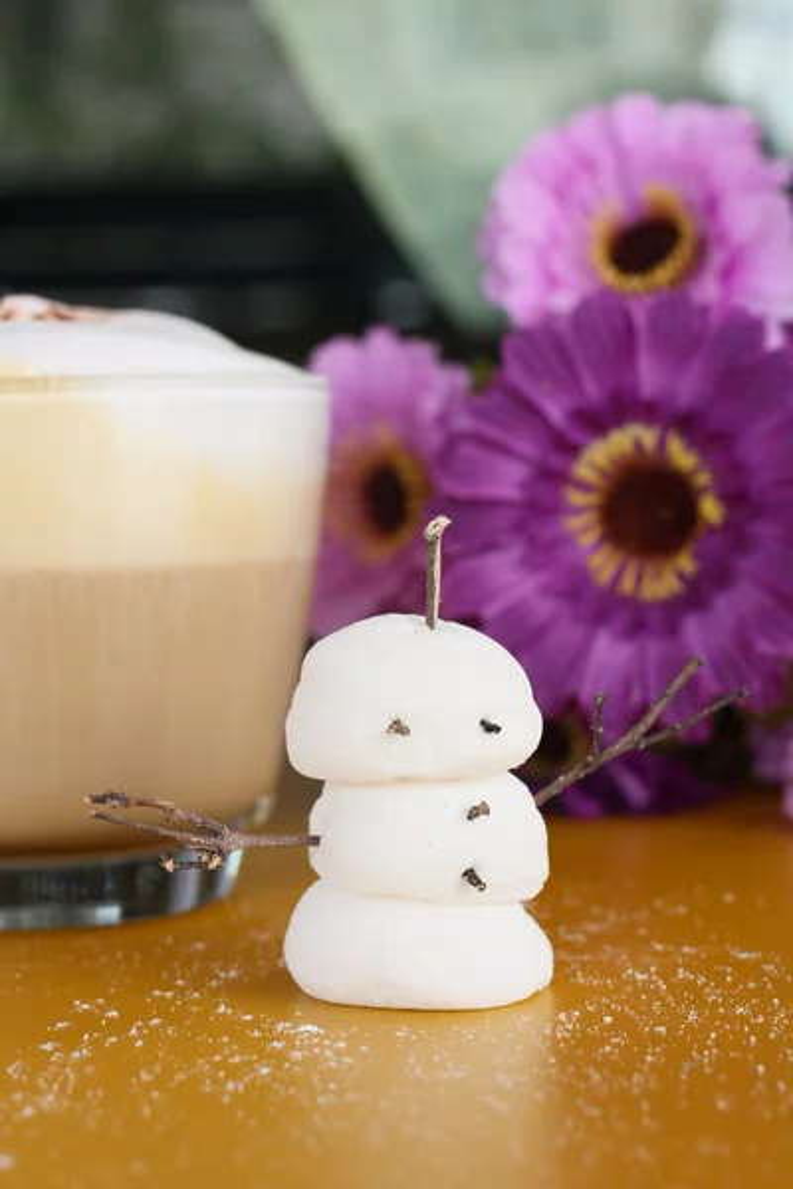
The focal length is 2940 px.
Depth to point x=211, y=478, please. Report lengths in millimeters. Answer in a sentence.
The distance from the camera to point x=211, y=478 is 435mm.
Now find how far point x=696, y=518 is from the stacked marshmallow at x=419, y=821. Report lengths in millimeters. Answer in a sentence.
The estimated distance from point x=696, y=518 to the stacked marshmallow at x=419, y=821 is 132mm.
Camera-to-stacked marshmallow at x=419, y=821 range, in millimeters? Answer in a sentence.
From the viewpoint of this photo, the stacked marshmallow at x=419, y=821 is 383mm away.
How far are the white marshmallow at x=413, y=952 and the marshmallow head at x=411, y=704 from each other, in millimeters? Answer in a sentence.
The Euclidean distance from the white marshmallow at x=413, y=952 to the marshmallow head at x=411, y=704 measures 32mm.
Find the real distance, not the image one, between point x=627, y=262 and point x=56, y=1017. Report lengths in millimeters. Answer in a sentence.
Between point x=627, y=262 and point x=56, y=1017, the distance is 209mm.
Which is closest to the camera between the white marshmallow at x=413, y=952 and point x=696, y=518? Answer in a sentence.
Comparing how far the white marshmallow at x=413, y=952 and point x=696, y=518 are from the camera, the nearer is the white marshmallow at x=413, y=952.
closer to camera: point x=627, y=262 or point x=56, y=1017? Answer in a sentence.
When point x=627, y=262 and point x=56, y=1017 are compared by distance to the camera, the closer is point x=56, y=1017.
